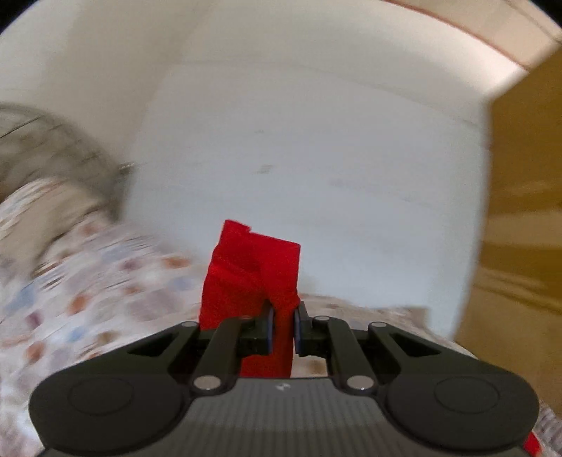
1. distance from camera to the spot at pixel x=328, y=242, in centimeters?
138.6 centimeters
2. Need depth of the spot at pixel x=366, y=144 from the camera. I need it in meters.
1.368 meters
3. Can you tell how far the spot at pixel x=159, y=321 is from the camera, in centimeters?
41.4 centimeters
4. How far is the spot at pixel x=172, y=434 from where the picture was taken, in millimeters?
39 millimeters
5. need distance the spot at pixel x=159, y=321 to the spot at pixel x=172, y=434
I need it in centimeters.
43.7 centimeters
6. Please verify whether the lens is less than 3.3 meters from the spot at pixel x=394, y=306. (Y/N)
Y
